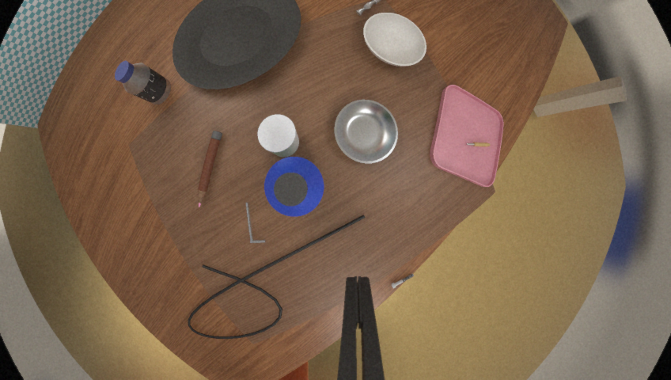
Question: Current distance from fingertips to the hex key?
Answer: 241 mm

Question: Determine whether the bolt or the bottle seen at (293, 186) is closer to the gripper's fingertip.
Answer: the bottle

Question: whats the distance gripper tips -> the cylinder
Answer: 181 mm

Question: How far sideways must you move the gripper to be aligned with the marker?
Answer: left: 202 mm

